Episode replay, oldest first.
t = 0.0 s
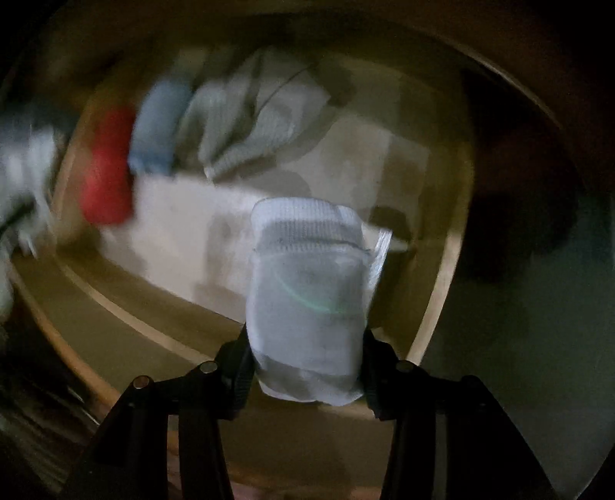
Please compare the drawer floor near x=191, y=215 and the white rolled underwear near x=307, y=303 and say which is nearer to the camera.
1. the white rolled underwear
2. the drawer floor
1. the white rolled underwear
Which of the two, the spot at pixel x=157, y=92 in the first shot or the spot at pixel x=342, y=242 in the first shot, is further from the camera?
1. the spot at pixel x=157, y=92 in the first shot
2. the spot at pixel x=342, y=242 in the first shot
1. the spot at pixel x=157, y=92 in the first shot
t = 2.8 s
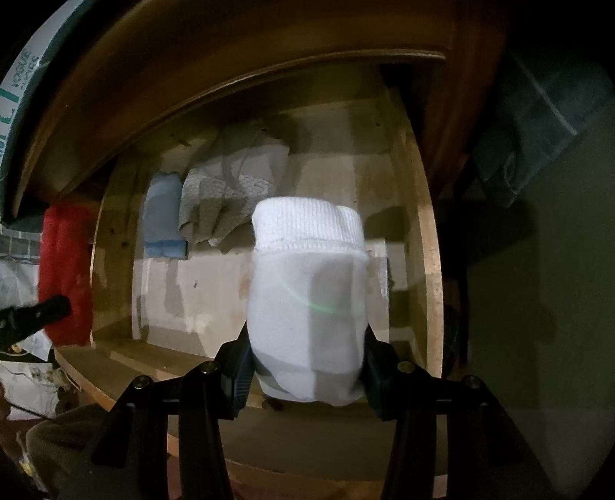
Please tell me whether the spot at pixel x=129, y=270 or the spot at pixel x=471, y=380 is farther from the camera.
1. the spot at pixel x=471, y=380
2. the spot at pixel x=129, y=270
2. the spot at pixel x=129, y=270
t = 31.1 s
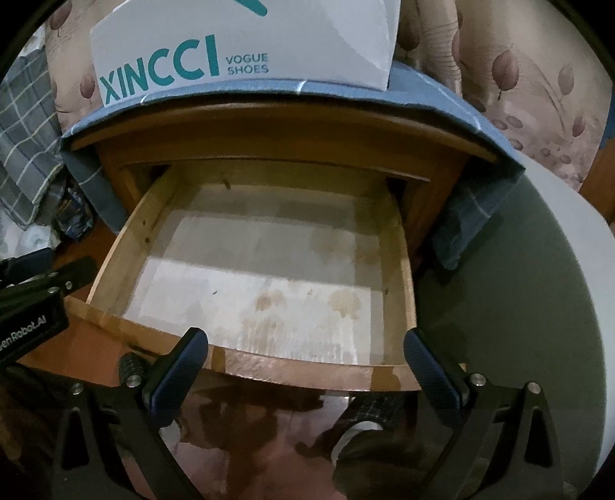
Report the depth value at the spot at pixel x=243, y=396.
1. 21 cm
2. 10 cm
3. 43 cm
3. 43 cm
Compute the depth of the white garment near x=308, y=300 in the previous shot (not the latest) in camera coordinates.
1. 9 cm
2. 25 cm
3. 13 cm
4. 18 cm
1. 9 cm
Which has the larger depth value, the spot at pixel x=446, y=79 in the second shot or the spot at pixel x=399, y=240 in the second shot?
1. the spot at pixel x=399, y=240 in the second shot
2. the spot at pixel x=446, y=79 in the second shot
1. the spot at pixel x=399, y=240 in the second shot
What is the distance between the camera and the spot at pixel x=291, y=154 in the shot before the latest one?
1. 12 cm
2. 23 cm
2. 23 cm
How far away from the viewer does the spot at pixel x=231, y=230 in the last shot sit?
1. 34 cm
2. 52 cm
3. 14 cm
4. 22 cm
1. 34 cm
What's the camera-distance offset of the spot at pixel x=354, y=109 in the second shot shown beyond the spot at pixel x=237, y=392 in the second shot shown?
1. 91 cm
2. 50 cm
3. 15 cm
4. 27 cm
3. 15 cm
